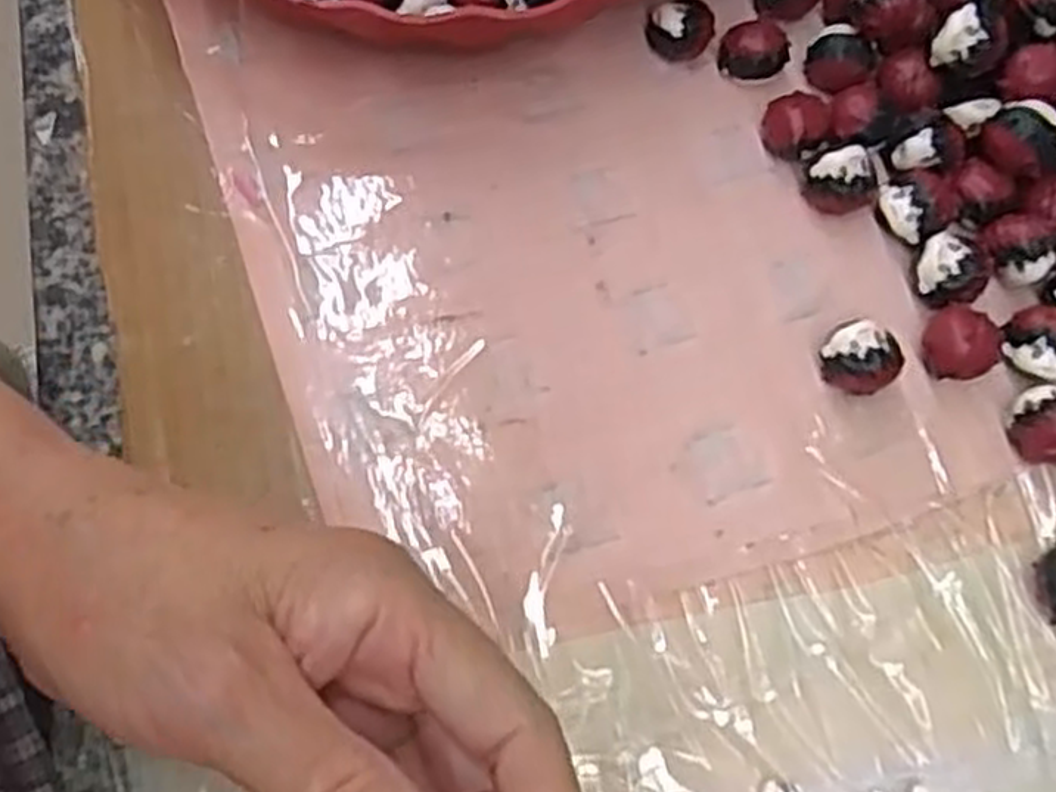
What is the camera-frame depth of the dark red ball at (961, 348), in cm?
29.1
